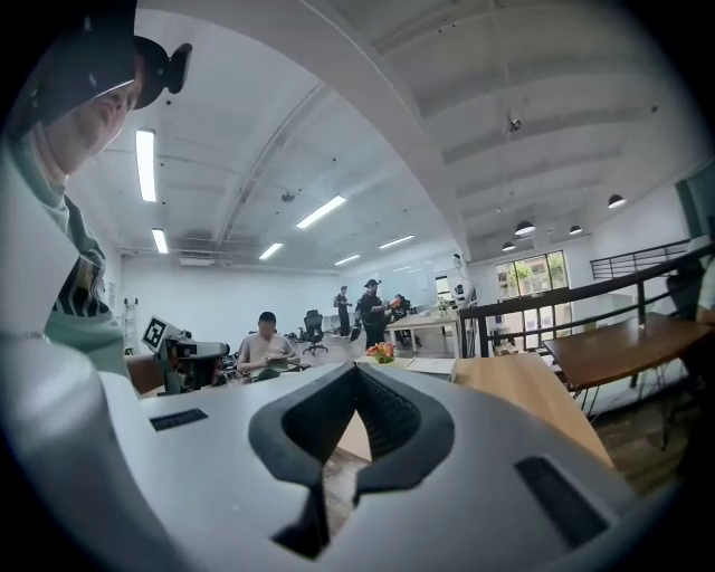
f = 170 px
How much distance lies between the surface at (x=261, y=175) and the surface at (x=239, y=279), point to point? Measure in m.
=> 3.601 metres.
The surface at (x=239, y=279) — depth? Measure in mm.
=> 4538 millimetres.
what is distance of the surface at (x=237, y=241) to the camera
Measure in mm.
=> 4302 millimetres.
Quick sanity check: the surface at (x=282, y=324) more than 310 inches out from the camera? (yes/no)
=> No.
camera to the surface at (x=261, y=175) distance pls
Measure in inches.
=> 86.1 inches.
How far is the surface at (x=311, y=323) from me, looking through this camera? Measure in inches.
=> 158.3 inches.
